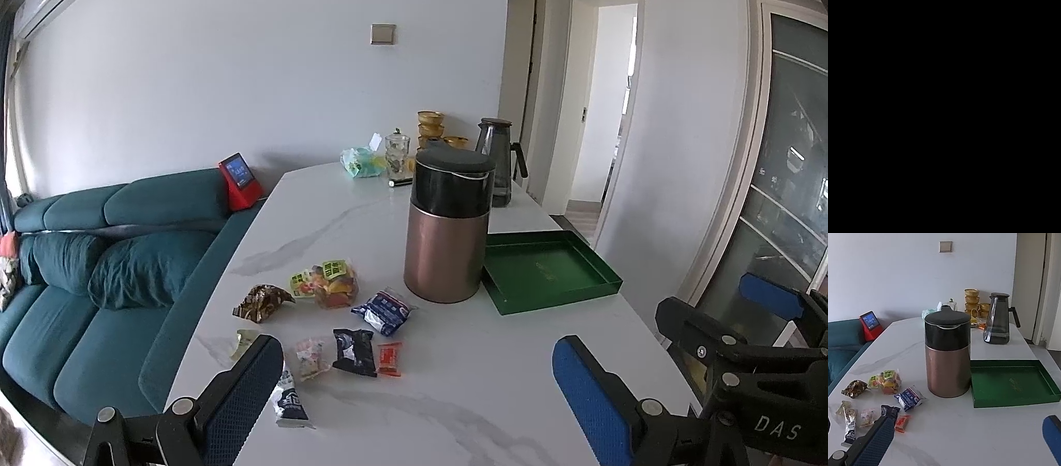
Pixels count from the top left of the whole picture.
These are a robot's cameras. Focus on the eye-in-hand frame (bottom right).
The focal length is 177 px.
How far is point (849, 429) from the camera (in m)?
0.374
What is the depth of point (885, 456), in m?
0.354
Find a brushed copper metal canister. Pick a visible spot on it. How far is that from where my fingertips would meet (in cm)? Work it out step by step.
Where the fingertips would meet: pixel (970, 413), depth: about 12.9 cm
Brushed copper metal canister: pixel (946, 371), depth: about 50.1 cm
Forward = object depth - fingertip depth = 50.1 - 12.9 = 37.2 cm
Right of the fingertips: about -6.4 cm
Down from the fingertips: about -1.8 cm
Total distance = sqrt(forward^2 + right^2 + down^2) = sqrt(37.2^2 + (-6.4)^2 + (-1.8)^2) = 37.8 cm
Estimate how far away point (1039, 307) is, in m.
2.462
